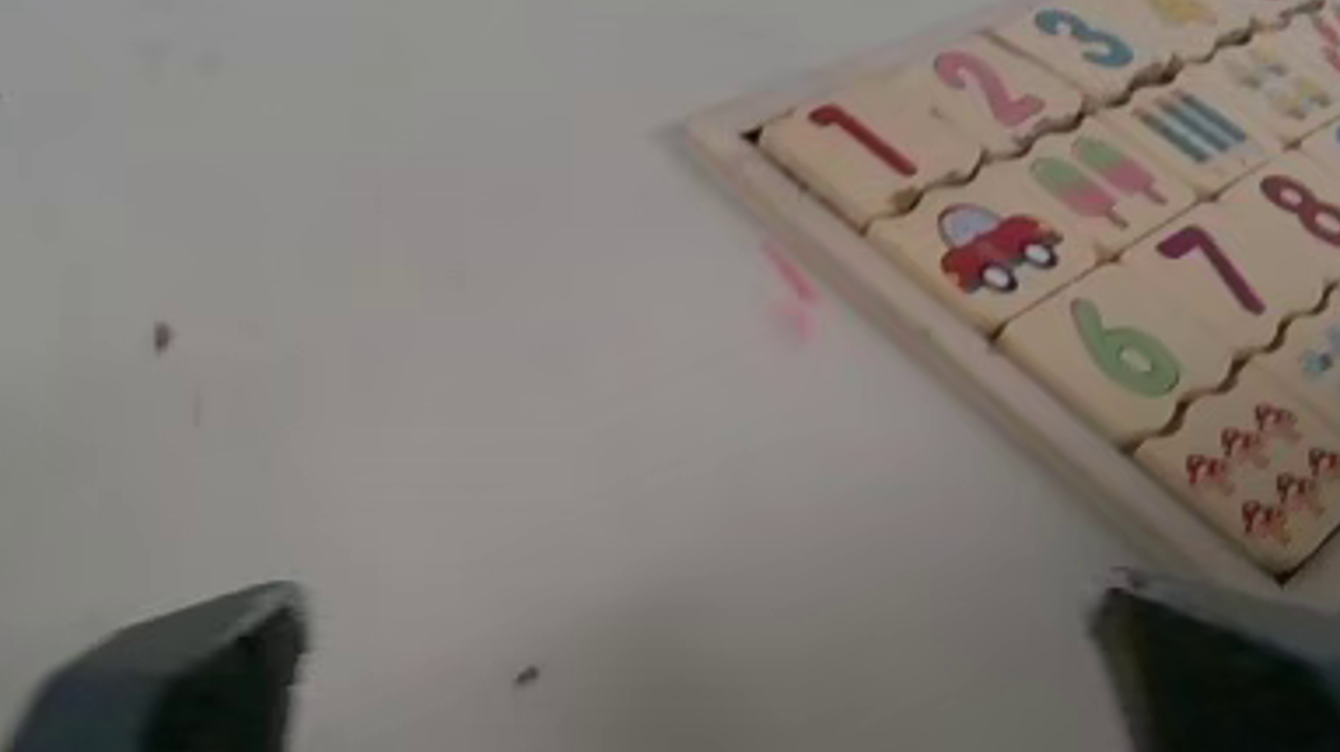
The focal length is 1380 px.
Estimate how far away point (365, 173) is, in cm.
21.0
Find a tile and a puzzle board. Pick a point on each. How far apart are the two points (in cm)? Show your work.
Tile: pixel (1121, 358), depth ≈ 21.9 cm
Puzzle board: pixel (1254, 264), depth ≈ 24.5 cm
Offset in the image plane ≈ 4.0 cm
Depth offset = 24.5 − 21.9 = 2.6 cm
Distance = √(offset in the image plane² + depth offset²) = √(4.0² + 2.6²) = 4.8 cm
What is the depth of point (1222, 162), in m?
0.265
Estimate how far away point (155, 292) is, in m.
0.185
